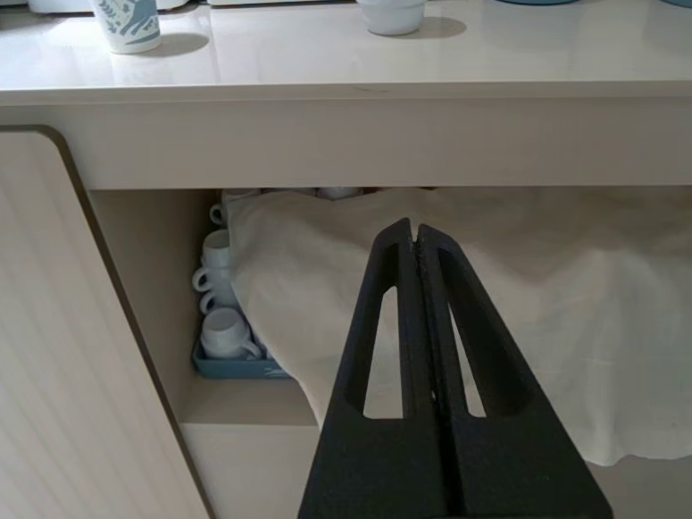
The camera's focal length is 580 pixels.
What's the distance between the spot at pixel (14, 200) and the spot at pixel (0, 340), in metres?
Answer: Approximately 0.230 metres.
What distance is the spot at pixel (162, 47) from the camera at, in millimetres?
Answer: 601 millimetres or so.
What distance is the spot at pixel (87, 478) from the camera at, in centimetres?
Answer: I'd estimate 92.4 centimetres.
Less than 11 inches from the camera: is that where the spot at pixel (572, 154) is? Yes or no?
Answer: no
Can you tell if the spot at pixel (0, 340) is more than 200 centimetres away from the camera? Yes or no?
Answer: no
